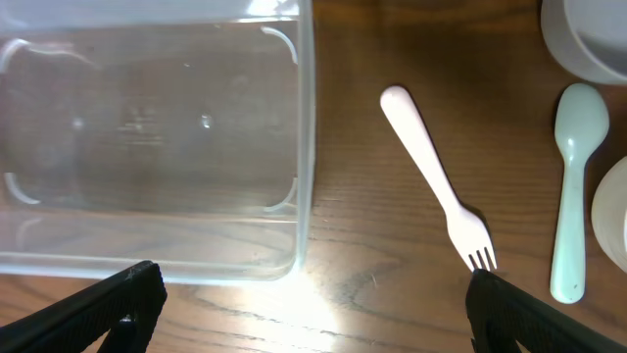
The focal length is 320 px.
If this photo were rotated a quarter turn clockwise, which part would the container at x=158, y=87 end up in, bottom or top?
top
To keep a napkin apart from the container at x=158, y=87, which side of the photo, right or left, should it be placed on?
right
